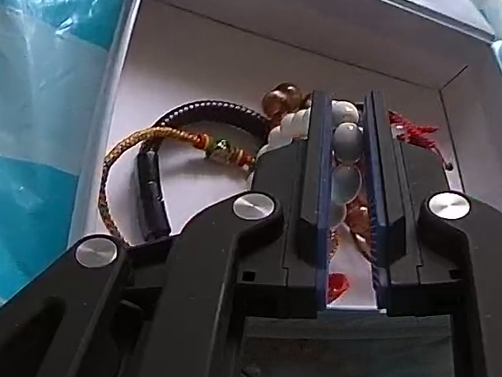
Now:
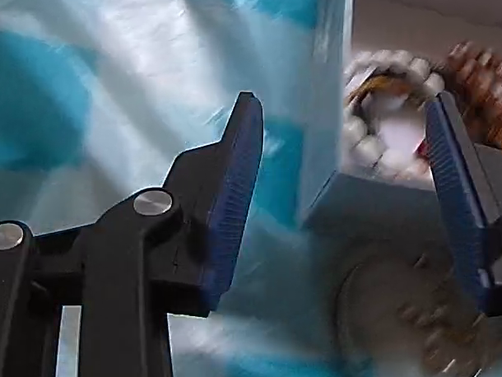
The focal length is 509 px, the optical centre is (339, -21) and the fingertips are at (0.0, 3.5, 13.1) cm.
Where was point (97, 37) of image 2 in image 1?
out of view
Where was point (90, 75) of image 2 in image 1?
out of view
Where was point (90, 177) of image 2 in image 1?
out of view
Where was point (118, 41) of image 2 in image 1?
out of view
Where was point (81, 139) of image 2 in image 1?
out of view
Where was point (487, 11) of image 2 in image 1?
[328, 41]
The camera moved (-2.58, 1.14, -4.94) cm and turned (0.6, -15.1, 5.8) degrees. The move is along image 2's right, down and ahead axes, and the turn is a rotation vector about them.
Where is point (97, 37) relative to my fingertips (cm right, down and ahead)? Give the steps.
Same point in image 1: out of view, so can't triangulate
Estimated depth ≈ 18.0 cm
Right of the camera ≈ -9.4 cm
Down from the camera ≈ 2.2 cm
Offset = (right, down, depth) - fingertips = (-9.4, 2.2, 18.0) - (0.0, 3.5, 13.1) = (-9.4, -1.3, 4.9) cm
Would the fingertips close on that exact spot? no
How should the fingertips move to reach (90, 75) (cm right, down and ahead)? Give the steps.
Same point in image 1: out of view, so can't triangulate
Estimated depth ≈ 16.8 cm
Right of the camera ≈ -9.1 cm
Down from the camera ≈ 3.5 cm
Offset = (right, down, depth) - fingertips = (-9.1, 3.5, 16.8) - (0.0, 3.5, 13.1) = (-9.1, 0.0, 3.7) cm
Would the fingertips close on that exact spot? no
